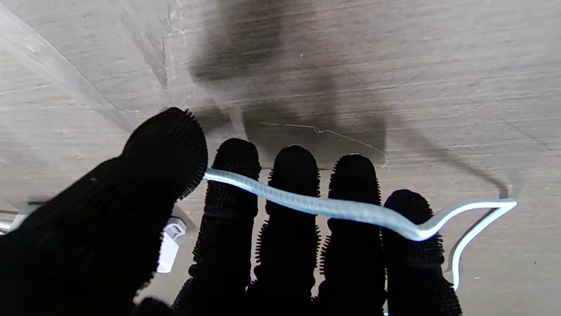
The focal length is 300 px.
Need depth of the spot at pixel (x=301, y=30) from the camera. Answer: About 8.8 cm
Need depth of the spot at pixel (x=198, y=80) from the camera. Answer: About 10.7 cm
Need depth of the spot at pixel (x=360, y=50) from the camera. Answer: About 9.2 cm
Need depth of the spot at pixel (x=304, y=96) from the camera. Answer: About 11.0 cm
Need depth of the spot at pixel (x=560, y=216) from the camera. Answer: About 16.4 cm
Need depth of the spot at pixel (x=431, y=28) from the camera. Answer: About 8.5 cm
